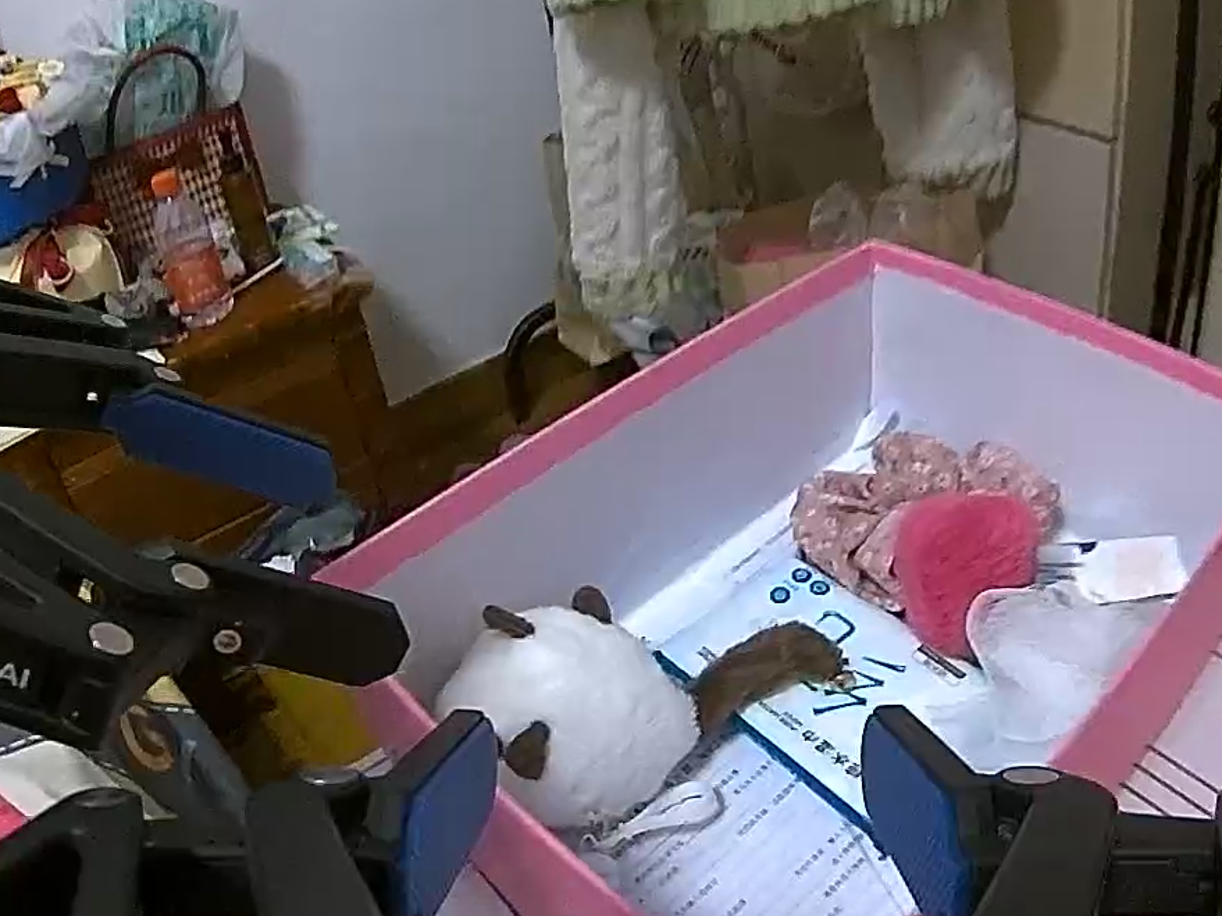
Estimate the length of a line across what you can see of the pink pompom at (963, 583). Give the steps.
Actual span ≈ 5.9 cm
Endpoints: (955, 657), (973, 494)
Span in pixels = √((973 - 955)² + (657 - 494)²) = 164 px
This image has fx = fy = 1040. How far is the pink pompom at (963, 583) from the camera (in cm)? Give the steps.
Depth = focal length × actual span / span in pixels = 1040 × 5.9 / 164 = 37.4 cm
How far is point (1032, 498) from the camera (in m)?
0.395
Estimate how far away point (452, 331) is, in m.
1.573
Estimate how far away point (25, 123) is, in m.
0.859
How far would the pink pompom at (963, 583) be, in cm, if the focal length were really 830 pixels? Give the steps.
Depth = focal length × actual span / span in pixels = 830 × 5.9 / 164 = 29.9 cm
